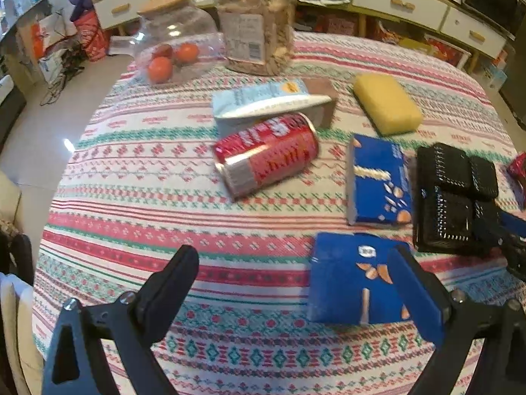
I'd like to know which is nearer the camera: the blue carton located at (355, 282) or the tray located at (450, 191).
blue carton
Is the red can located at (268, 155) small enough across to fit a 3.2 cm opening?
no
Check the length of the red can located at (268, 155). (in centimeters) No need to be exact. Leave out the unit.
8
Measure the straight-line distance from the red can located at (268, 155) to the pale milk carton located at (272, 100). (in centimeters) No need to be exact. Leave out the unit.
6
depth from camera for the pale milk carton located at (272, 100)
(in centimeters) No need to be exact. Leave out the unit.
20
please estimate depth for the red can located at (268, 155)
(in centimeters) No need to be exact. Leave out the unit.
18
